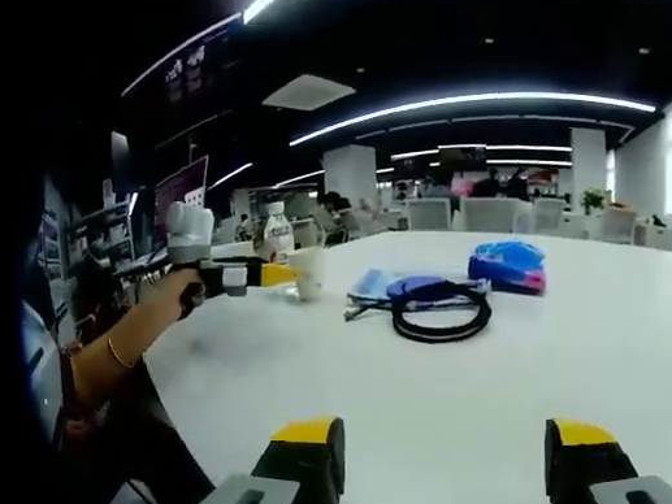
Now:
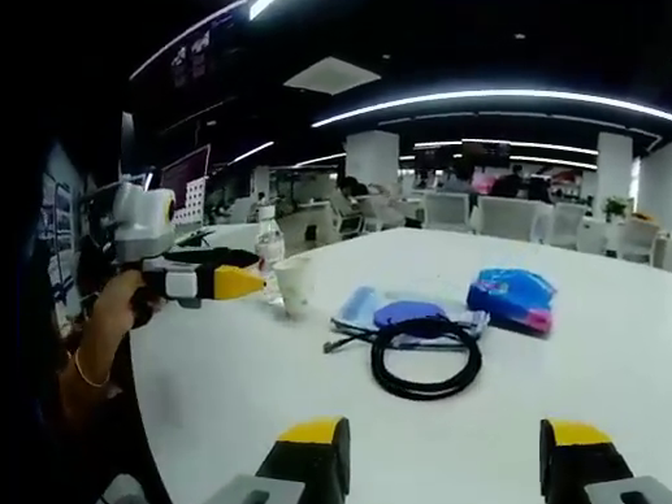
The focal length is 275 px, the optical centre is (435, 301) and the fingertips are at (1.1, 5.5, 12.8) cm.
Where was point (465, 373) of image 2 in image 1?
[478, 320]
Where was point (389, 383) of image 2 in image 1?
[410, 333]
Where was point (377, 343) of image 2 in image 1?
[394, 307]
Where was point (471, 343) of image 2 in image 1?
[479, 299]
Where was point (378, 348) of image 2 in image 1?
[397, 309]
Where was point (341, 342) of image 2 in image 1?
[359, 311]
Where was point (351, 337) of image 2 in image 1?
[366, 307]
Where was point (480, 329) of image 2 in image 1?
[485, 288]
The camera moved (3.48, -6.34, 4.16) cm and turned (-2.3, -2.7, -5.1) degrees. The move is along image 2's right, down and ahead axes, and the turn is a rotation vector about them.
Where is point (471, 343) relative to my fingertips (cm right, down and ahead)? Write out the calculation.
Match in image 1: (479, 299)
Lens distortion: small
Corrected for the turn = (479, 299) rotated by (2.3, 2.7, 5.1) degrees = (493, 292)
Parallax in y = 292 - 343 = -51 px
Pixels from centre = 292 - 301 = -9 px
Depth = (focal length * move down - pixels from centre * move ahead) / parallax = (275 * (-6.34) - (-9) * 4.16) / (-51) = (-1743.5 - (-37.44)) / (-51) = -1706.06 / (-51) = 33.5 cm
Right of the camera = (x - centre x) * depth / focal length = (471 - 435) * 33.5 / 275 = 4.4 cm
Down from the camera = (y - centre y) * depth / focal length = (343 - 301) * 33.5 / 275 = 5.1 cm
Offset = (right, down, depth) - fingertips = (4.4, 5.1, 33.5) - (1.1, 5.5, 12.8) = (3.3, -0.4, 20.7) cm
Is that point where the fingertips would close? no
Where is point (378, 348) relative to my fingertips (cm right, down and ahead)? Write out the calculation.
Match in image 1: (397, 309)
Lens distortion: small
Corrected for the turn = (397, 309) rotated by (2.3, 2.7, 5.1) degrees = (410, 295)
Parallax in y = 295 - 348 = -53 px
Pixels from centre = 295 - 301 = -6 px
Depth = (focal length * move down - pixels from centre * move ahead) / parallax = (275 * (-6.34) - (-6) * 4.16) / (-53) = (-1743.5 - (-24.96)) / (-53) = -1718.54 / (-53) = 32.4 cm
Right of the camera ~ -6.9 cm
Down from the camera ~ 5.7 cm
Offset = (right, down, depth) - fingertips = (-6.9, 5.7, 32.4) - (1.1, 5.5, 12.8) = (-8.0, 0.2, 19.6) cm
Is that point where the fingertips would close? no
